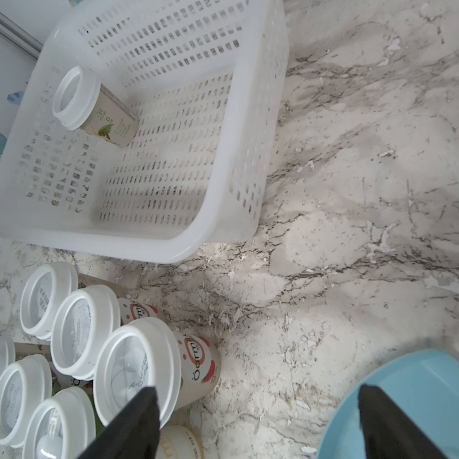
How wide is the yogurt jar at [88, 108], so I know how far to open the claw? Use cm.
6.0 centimetres
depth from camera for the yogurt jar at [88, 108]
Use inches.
13.0 inches
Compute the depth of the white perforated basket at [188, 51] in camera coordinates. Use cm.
33.5 centimetres
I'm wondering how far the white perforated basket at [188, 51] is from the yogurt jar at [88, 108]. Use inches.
5.1 inches
